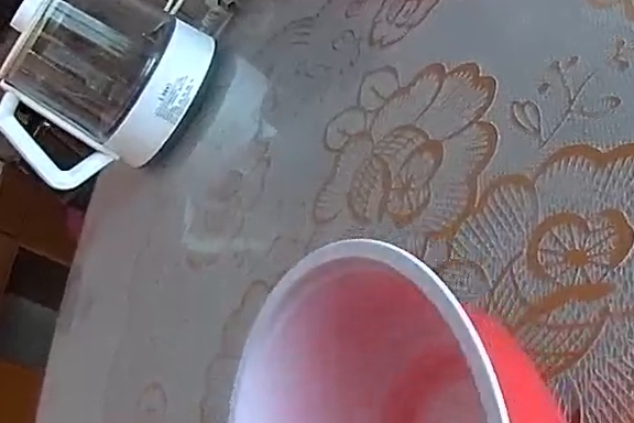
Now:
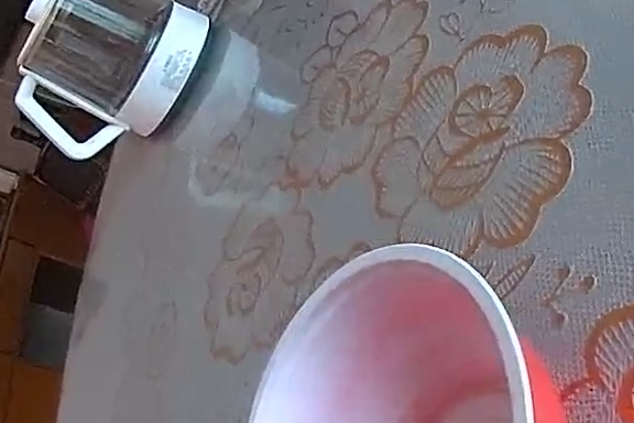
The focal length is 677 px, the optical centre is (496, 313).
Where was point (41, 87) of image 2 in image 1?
[23, 105]
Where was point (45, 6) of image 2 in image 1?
[34, 14]
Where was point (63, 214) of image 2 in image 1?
[47, 204]
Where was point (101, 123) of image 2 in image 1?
[88, 150]
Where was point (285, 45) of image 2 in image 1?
[305, 92]
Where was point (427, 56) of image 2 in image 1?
[496, 156]
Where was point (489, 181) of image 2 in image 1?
[587, 356]
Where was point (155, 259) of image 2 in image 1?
[142, 322]
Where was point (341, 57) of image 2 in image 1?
[378, 129]
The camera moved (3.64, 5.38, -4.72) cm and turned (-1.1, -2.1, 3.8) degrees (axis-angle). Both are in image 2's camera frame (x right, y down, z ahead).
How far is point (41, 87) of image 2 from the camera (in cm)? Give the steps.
Match in image 1: (23, 105)
Lens distortion: too large to triangulate
Depth by eye ≈ 49.2 cm
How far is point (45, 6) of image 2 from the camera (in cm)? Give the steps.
Match in image 1: (34, 14)
Lens distortion: too large to triangulate
Depth by eye ≈ 44.9 cm
